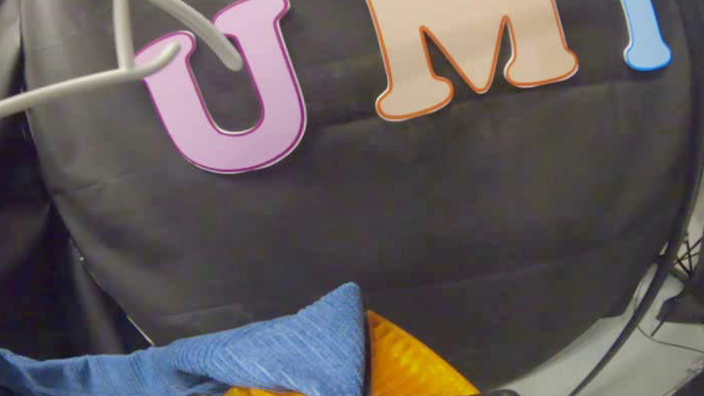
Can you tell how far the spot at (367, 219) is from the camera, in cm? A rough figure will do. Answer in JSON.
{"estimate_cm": 54}
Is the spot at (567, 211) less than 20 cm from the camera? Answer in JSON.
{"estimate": false}
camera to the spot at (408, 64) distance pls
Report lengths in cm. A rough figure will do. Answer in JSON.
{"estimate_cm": 42}
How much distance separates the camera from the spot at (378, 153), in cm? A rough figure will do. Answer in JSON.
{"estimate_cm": 49}
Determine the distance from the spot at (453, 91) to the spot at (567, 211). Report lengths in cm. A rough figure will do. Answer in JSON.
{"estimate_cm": 33}
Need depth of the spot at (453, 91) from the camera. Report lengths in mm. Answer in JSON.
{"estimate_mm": 435}
